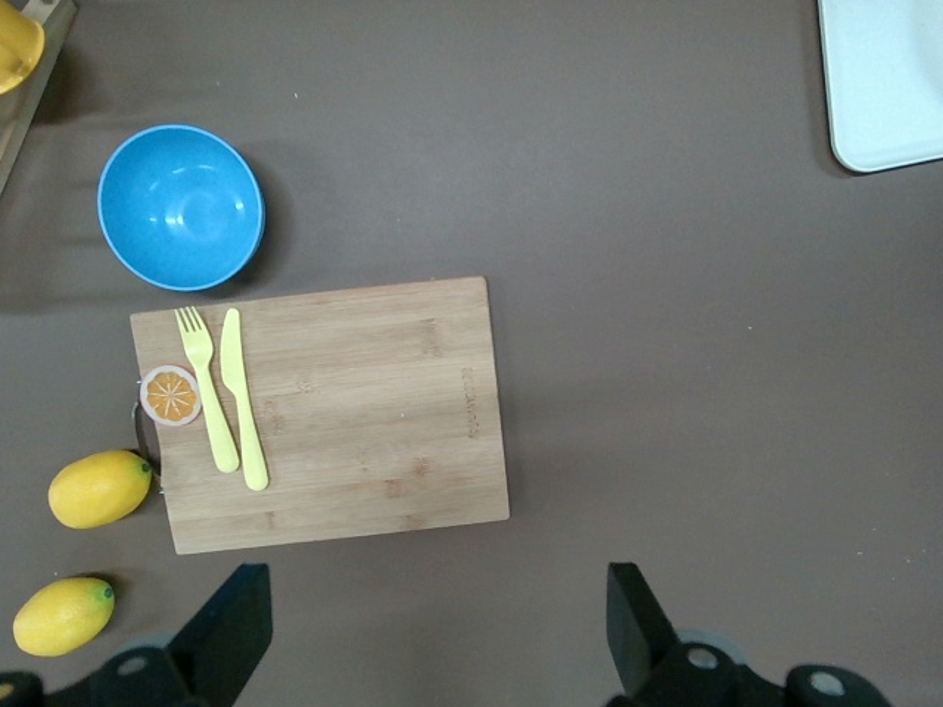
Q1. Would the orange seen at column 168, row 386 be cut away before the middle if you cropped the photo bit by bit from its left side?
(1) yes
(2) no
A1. (1) yes

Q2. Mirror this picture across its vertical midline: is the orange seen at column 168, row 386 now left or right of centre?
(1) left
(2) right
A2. (2) right

